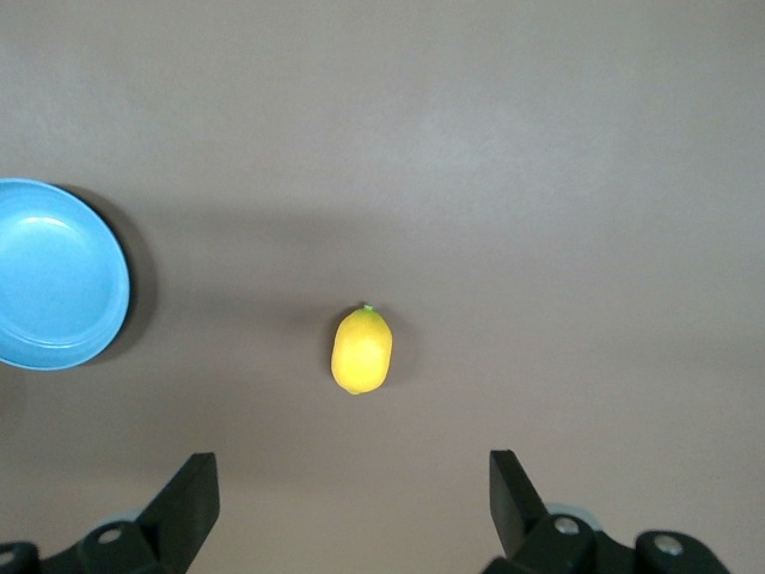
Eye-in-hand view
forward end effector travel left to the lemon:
10.9 inches.
